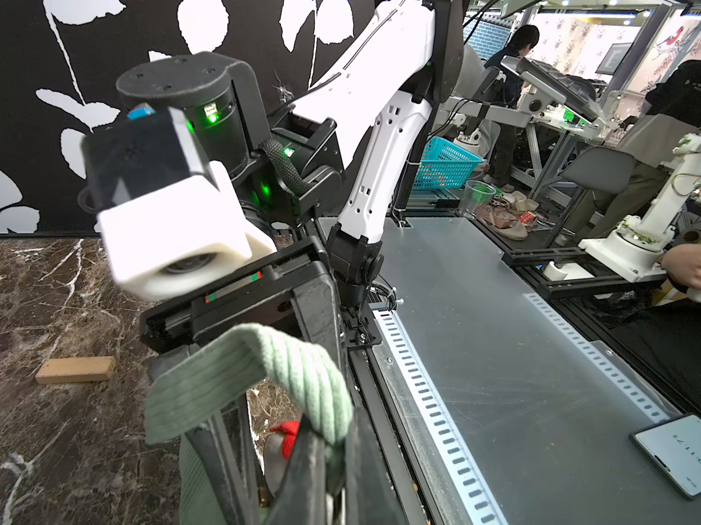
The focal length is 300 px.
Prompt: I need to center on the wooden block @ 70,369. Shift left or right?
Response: From what I can see, left.

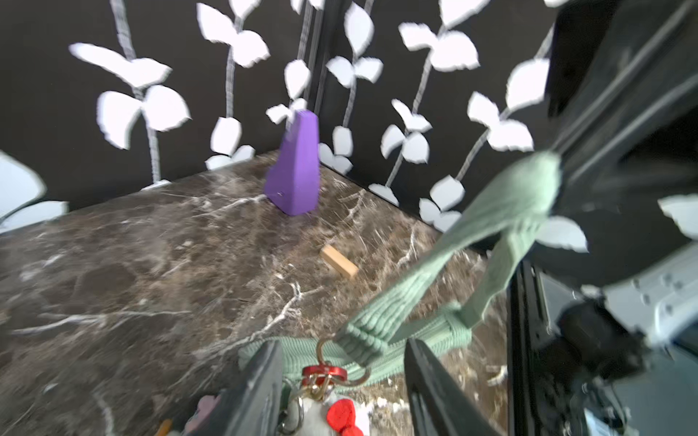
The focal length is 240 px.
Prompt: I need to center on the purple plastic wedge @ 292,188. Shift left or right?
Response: From what I can see, left.

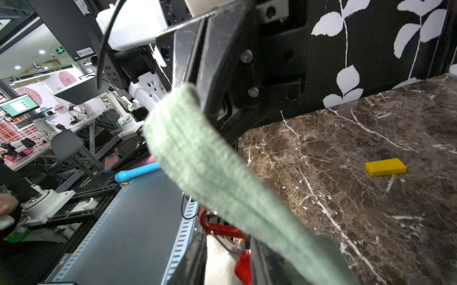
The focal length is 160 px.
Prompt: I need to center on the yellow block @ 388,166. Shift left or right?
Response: From what I can see, right.

